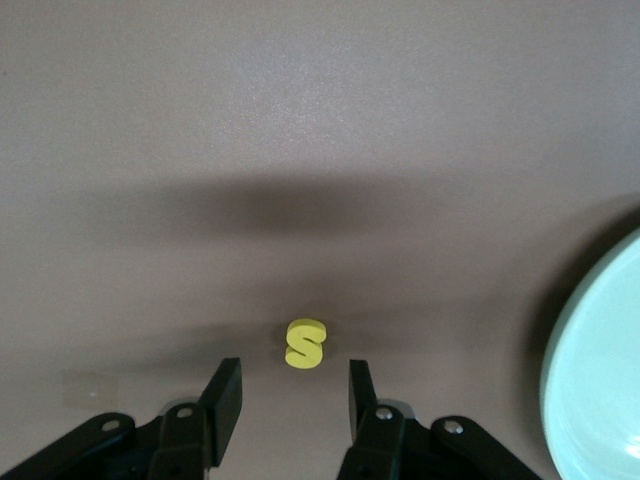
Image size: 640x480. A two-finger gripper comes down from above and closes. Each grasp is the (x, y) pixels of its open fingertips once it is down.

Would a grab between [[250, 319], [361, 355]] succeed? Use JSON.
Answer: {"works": true}

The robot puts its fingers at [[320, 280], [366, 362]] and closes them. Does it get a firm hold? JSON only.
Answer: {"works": false, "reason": "misses"}

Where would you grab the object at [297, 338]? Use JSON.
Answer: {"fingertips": [[267, 335], [343, 347]]}

